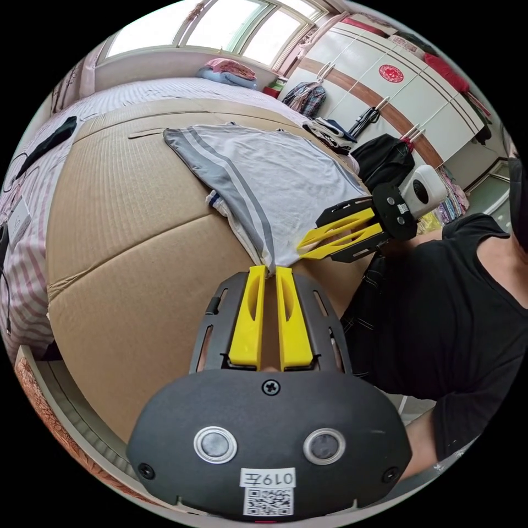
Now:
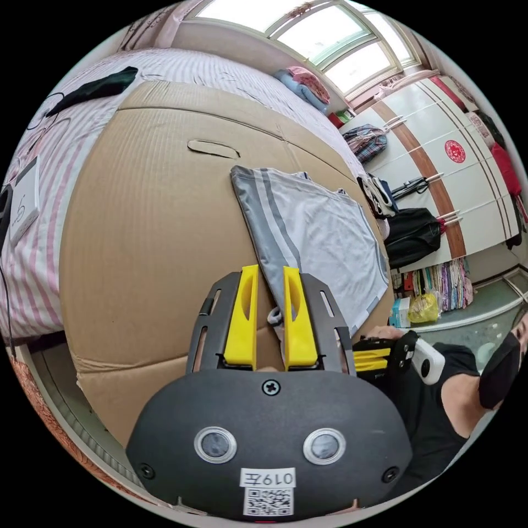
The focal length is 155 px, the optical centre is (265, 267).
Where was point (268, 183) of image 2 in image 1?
[194, 131]
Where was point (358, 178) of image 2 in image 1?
[303, 125]
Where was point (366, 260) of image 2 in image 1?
[326, 173]
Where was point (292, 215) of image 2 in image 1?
[221, 143]
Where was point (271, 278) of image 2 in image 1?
[204, 175]
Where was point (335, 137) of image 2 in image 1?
[272, 103]
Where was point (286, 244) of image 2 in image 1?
[217, 158]
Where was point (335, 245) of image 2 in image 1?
[277, 158]
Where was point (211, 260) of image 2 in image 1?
[152, 180]
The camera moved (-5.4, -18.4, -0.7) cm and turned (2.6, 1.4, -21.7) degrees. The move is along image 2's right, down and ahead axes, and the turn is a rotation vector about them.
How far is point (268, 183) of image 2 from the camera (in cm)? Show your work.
Match in image 1: (194, 131)
Lens distortion: too large to triangulate
Estimated depth ≈ 28.2 cm
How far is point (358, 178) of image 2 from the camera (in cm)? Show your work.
Match in image 1: (303, 125)
Lens distortion: too large to triangulate
Estimated depth ≈ 89.1 cm
